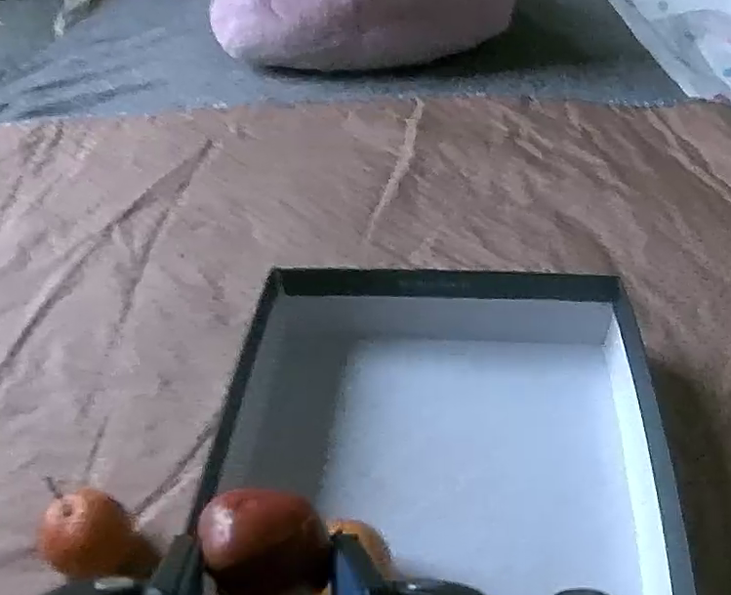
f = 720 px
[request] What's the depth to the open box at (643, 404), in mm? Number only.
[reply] 296
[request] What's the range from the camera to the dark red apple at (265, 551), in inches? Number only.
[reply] 5.0
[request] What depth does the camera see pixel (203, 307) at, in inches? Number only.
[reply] 16.2
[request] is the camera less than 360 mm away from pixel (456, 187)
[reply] No.
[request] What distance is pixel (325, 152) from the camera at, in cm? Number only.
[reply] 53.8
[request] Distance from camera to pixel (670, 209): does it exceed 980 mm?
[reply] No.
